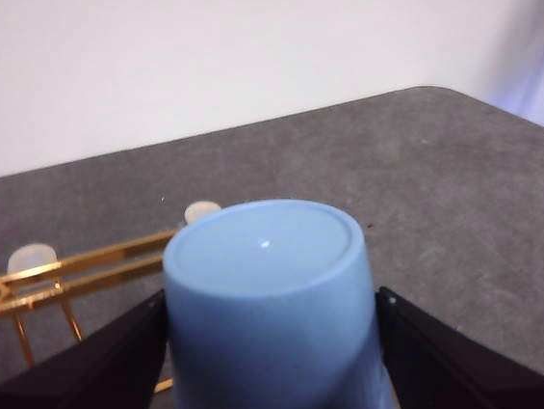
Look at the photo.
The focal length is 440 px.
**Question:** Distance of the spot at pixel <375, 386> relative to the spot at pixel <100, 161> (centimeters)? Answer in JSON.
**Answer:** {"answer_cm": 57.7}

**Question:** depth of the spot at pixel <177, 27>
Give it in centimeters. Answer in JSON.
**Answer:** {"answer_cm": 54.6}

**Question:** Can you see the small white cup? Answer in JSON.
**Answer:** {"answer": false}

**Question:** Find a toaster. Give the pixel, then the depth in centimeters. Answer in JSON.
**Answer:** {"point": null, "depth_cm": null}

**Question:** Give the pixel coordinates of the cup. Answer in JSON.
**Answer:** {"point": [266, 301]}

